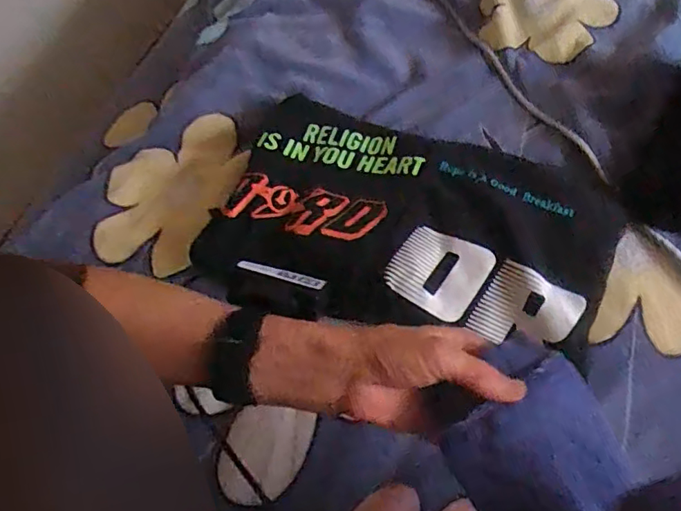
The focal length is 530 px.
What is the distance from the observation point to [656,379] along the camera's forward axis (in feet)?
1.49

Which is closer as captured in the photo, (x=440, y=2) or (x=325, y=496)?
(x=325, y=496)

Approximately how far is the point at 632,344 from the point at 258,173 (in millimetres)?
426

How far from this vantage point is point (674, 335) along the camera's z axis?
46.3 cm

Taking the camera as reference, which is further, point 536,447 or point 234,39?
point 234,39

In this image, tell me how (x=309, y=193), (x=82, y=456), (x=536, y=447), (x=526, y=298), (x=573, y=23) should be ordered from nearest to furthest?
(x=536, y=447) < (x=82, y=456) < (x=526, y=298) < (x=309, y=193) < (x=573, y=23)

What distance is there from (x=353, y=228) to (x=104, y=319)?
0.25 m

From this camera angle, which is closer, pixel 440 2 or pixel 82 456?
pixel 82 456

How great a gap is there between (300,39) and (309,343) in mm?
598

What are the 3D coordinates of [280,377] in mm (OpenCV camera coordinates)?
(-36, 78, 358)

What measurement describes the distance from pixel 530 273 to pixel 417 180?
0.16 metres

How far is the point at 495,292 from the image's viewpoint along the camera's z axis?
480 millimetres

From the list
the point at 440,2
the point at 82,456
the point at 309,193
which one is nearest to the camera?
the point at 82,456

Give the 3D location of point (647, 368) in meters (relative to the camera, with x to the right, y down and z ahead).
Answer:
(0.282, 0.105, 0.458)

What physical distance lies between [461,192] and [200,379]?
0.32 metres

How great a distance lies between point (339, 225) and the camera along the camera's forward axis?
54.6cm

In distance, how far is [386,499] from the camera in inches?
19.16

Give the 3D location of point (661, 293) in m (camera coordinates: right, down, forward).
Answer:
(0.317, 0.038, 0.485)

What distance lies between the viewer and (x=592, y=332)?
0.48 meters

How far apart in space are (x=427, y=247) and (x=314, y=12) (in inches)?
19.84

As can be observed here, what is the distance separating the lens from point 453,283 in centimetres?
49.2

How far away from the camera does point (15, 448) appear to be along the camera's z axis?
38.5 centimetres

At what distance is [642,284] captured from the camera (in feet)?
1.62
